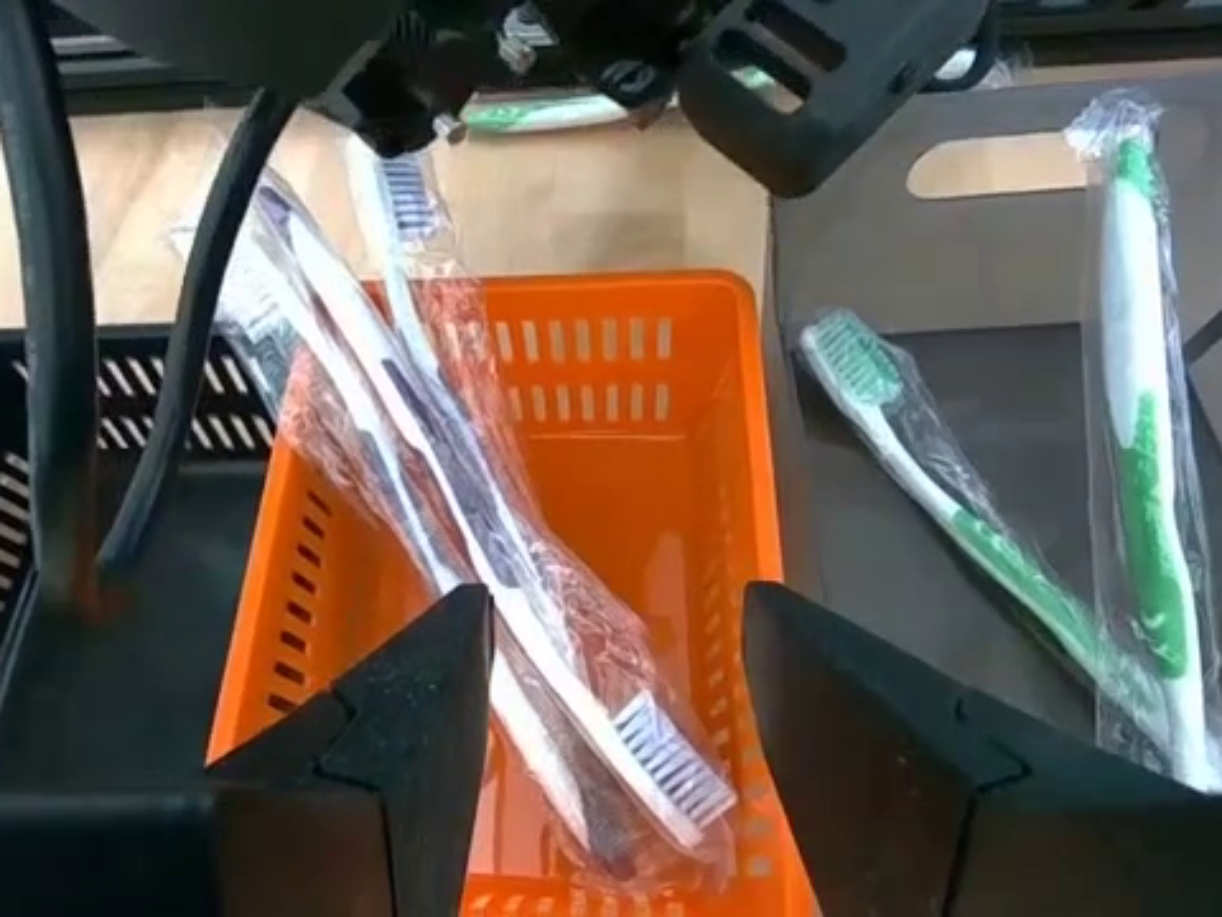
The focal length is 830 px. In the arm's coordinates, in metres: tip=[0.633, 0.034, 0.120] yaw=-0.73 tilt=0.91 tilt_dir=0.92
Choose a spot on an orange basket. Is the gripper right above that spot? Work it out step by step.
Orange basket: at (627, 347)
Spot straight below the gripper: (622, 746)
Gap right in the picture ≈ 0.007 m
Gap up in the picture ≈ 0.099 m
Picture right, in the arm's axes = (cos(yaw), sin(yaw)) = (cos(-0.73), sin(-0.73)) = (0.745, -0.667)
Picture up, in the arm's axes = (-sin(yaw), cos(yaw)) = (0.667, 0.745)
Move = gap right × picture right + gap up × picture up = 0.007 × (0.745, -0.667) + 0.099 × (0.667, 0.745) = (0.071, 0.069) m
Goal = tip + move = (0.633, 0.034) + (0.071, 0.069) = (0.704, 0.103) m
Distance to move = √(0.071² + 0.069²) = 0.099 m
Lined up (within 0.02 m)? 0.099 ≥ 0.02, so no
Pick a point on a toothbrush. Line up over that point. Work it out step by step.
Toothbrush: at (1131, 253)
Spot straight below the gripper: (622, 746)
Gap right in the picture ≈ 0.115 m
Gap up in the picture ≈ 0.089 m
Picture right, in the arm's axes = (cos(yaw), sin(yaw)) = (cos(-0.73), sin(-0.73)) = (0.745, -0.667)
Picture up, in the arm's axes = (-sin(yaw), cos(yaw)) = (0.667, 0.745)
Move = gap right × picture right + gap up × picture up = 0.115 × (0.745, -0.667) + 0.089 × (0.667, 0.745) = (0.145, -0.010) m
Goal = tip + move = (0.633, 0.034) + (0.145, -0.010) = (0.778, 0.024) m
Distance to move = √(0.145² + (-0.010)²) = 0.145 m
Lined up before the move (within 0.02 m)? 0.145 ≥ 0.02, so no
